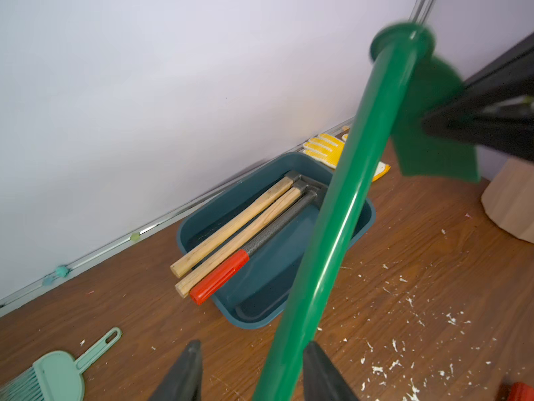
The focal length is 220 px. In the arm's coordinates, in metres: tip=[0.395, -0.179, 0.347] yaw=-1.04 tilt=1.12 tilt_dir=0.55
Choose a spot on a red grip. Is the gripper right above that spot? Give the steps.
Red grip: pixel (221, 276)
Going straight down, the gripper lands at: (259, 387)
Error right in the picture ~ -0.055 m
Error up in the picture ~ 0.130 m
Picture right, in the arm's axes = (cos(yaw), sin(yaw)) = (cos(-1.04), sin(-1.04)) = (0.506, -0.862)
Picture up, in the arm's axes = (-sin(yaw), cos(yaw)) = (0.862, 0.506)
Move = error right * picture right + error up * picture up = -0.055 * (0.506, -0.862) + 0.130 * (0.862, 0.506) = (0.084, 0.113) m
Goal = tip + move = (0.395, -0.179) + (0.084, 0.113) = (0.479, -0.066) m
Length of the move = sqrt(0.084**2 + 0.113**2) = 0.141 m
Lined up (within 0.02 m)? 0.141 >= 0.02, so no
